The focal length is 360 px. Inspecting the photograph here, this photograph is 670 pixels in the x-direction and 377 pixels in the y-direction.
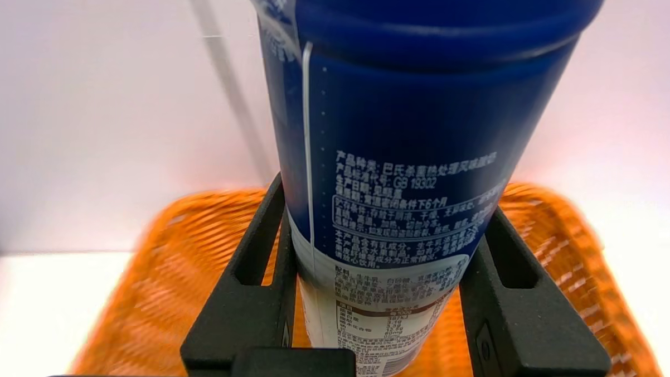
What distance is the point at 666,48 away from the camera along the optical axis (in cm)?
19.6

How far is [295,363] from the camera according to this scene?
65 millimetres

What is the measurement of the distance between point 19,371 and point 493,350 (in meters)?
0.390

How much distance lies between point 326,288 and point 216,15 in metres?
0.166

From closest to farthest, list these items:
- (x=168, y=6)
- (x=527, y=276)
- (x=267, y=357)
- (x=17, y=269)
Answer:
(x=267, y=357) → (x=527, y=276) → (x=168, y=6) → (x=17, y=269)

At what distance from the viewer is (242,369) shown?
0.212 feet

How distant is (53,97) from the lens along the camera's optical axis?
0.243m

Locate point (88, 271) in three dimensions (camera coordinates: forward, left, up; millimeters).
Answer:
(371, 252, -85)

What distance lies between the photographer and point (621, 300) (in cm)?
19.0

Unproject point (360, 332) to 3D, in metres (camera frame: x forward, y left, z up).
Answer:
(0.098, -0.007, -0.039)

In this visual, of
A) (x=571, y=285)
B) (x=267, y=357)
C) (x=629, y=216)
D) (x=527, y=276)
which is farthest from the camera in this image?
(x=629, y=216)

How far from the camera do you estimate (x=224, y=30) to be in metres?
0.197

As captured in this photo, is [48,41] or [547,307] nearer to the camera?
[547,307]

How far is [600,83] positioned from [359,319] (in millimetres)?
217

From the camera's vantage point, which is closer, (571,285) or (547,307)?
(547,307)

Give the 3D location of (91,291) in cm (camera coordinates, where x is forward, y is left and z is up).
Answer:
(35.3, 23.6, -10.0)

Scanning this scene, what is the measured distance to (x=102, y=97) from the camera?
0.238 meters

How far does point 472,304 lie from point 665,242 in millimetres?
349

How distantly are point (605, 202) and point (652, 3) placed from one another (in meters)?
0.161

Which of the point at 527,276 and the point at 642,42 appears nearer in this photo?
the point at 527,276

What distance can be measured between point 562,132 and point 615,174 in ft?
0.223

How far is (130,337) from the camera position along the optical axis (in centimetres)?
22.5

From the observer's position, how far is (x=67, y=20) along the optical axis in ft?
0.646
